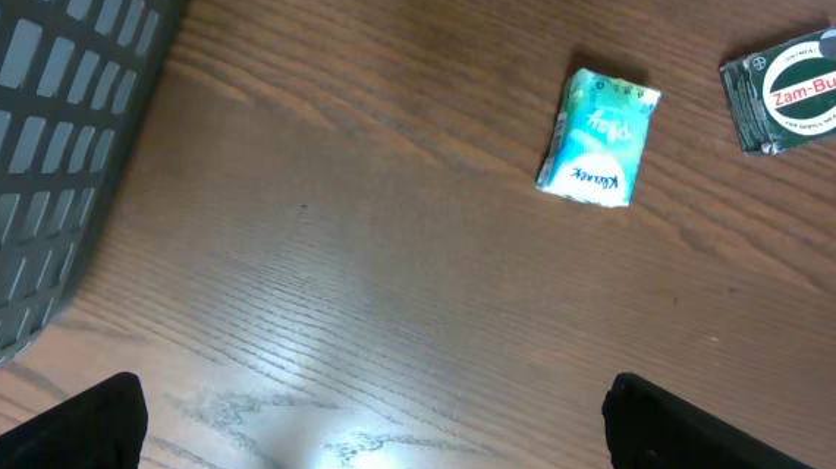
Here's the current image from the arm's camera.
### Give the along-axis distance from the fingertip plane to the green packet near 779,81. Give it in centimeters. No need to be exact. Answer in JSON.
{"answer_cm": 23}

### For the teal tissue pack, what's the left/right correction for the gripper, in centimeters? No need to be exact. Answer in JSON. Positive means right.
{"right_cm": 14}

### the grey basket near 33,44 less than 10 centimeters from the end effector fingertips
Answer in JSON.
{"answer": false}

